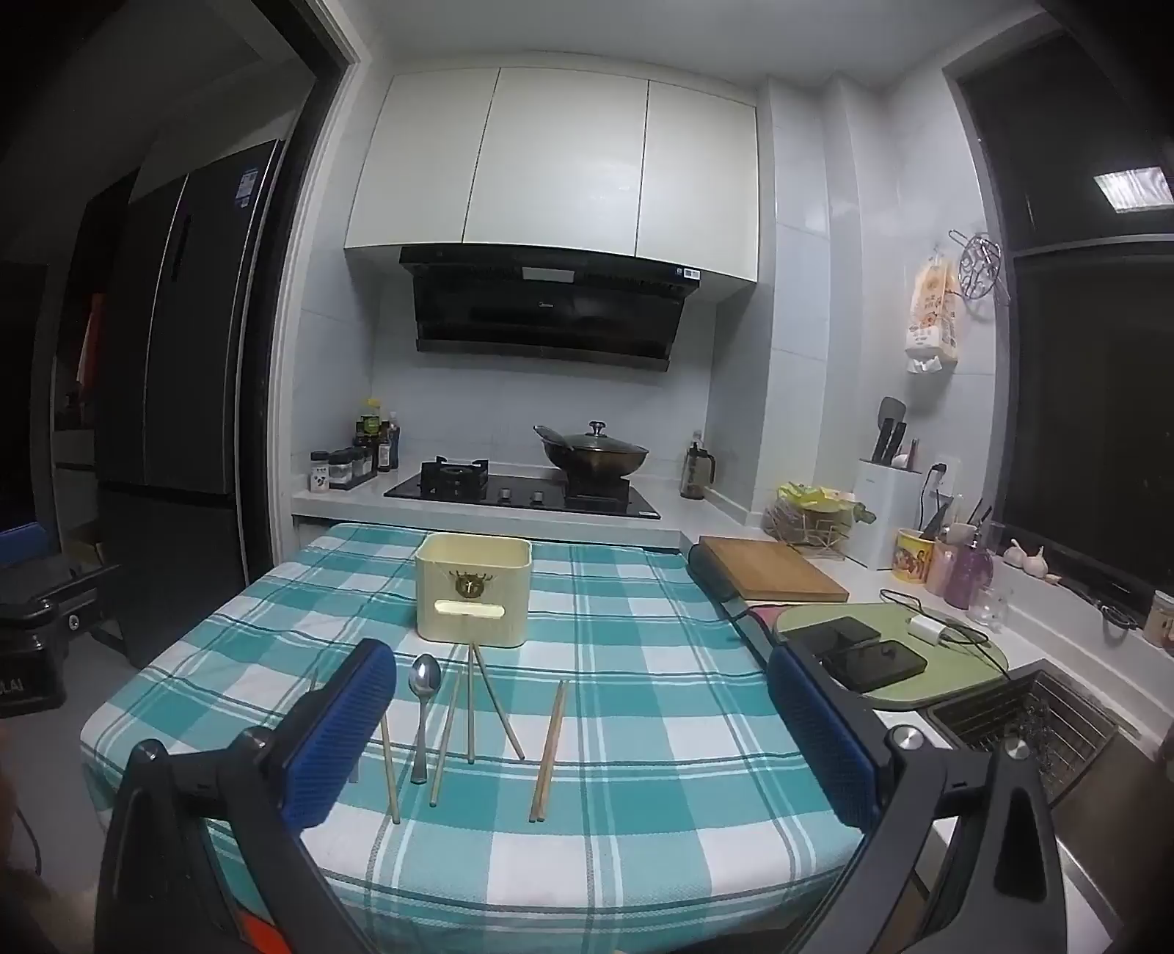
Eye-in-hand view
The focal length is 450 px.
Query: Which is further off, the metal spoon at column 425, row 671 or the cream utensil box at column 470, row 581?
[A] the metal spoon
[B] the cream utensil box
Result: B
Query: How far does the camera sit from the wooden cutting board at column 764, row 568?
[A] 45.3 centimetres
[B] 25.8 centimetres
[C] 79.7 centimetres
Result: C
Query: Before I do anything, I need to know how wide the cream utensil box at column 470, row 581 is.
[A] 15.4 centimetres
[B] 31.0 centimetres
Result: A
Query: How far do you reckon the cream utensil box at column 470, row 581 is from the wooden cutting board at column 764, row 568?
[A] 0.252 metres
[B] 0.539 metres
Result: B
